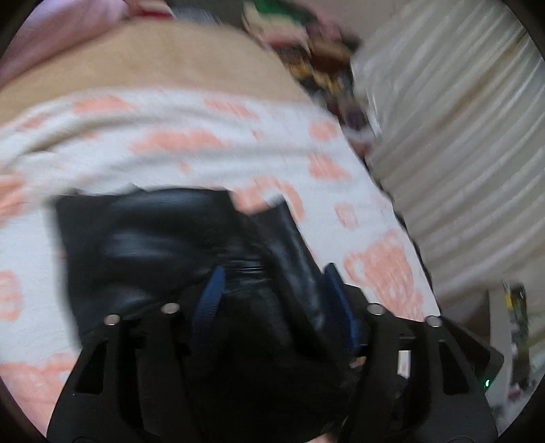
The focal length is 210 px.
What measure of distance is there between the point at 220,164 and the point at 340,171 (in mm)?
311

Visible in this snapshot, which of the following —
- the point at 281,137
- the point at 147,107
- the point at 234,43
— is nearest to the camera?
the point at 147,107

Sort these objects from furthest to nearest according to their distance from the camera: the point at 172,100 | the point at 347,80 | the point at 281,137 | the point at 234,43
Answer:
the point at 347,80 > the point at 234,43 > the point at 281,137 > the point at 172,100

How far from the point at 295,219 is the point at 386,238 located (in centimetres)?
27.0

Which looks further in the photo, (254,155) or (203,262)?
(254,155)

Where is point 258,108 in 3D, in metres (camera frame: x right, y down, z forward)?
(-0.034, -0.276, 0.477)

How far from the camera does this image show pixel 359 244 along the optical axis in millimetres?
376

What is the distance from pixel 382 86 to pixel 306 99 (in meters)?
1.166

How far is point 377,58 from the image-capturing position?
1202 mm

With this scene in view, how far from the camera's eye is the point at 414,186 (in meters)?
1.323

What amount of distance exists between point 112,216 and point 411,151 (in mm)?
1735

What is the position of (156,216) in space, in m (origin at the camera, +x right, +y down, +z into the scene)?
(-0.114, -0.001, 0.187)

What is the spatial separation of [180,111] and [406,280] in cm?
60.3

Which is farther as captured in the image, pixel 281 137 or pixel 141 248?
pixel 281 137

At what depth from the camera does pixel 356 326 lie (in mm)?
68

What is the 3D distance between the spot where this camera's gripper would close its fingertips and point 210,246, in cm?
9.1

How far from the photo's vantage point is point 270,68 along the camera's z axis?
2.606 feet

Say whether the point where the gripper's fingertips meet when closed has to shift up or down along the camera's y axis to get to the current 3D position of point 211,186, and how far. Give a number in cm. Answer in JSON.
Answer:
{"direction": "up", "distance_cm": 7.8}

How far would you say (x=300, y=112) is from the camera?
594 millimetres

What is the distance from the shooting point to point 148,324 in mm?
61

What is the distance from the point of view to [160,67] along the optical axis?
398 mm

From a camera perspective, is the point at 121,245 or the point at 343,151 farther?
the point at 343,151

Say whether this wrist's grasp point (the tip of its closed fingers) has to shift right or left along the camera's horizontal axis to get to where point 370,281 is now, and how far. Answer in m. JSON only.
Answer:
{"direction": "right", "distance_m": 0.181}

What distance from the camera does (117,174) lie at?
0.209m

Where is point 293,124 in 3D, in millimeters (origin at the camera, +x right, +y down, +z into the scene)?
(57, -242, 507)

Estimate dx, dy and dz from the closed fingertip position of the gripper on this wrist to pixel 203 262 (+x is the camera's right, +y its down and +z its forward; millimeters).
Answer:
(-64, 8, 55)

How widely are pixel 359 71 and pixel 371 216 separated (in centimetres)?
158.4
